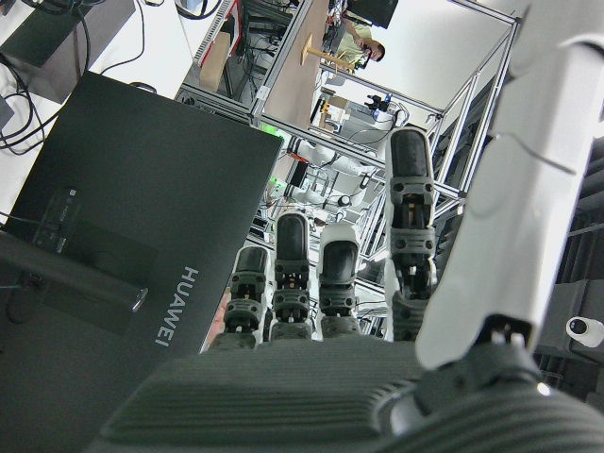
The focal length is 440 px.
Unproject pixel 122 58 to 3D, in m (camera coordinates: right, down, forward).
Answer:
(-0.366, -0.345, 0.882)

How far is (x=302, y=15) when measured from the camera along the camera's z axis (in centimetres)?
244.7

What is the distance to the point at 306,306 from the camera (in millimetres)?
235

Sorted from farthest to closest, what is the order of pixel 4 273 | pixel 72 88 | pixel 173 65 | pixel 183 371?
pixel 173 65 > pixel 72 88 > pixel 4 273 > pixel 183 371

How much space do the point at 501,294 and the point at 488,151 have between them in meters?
0.03

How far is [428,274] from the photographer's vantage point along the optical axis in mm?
166

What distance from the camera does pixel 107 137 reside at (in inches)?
24.35

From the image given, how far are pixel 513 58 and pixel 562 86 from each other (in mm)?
16

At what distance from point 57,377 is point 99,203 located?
23.4 cm

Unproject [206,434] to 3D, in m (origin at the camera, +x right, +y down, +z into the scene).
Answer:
(-0.017, 0.036, 0.076)

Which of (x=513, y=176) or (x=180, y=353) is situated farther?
(x=180, y=353)

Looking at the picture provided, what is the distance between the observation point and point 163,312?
0.57 meters

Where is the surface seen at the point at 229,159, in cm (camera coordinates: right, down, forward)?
(-10.2, -9.8, 60.8)

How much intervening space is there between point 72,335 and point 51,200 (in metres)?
0.19

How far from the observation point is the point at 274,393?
83 millimetres

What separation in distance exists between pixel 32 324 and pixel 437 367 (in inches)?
24.69

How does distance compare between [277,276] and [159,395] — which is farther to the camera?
[277,276]

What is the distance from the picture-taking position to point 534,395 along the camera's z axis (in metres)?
0.07

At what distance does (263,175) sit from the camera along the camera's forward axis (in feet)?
1.99

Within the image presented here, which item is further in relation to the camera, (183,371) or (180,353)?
(180,353)

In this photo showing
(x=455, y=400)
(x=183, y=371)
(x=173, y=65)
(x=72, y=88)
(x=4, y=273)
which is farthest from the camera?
(x=173, y=65)

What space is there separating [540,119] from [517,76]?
0.53 inches

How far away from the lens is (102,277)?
510 mm
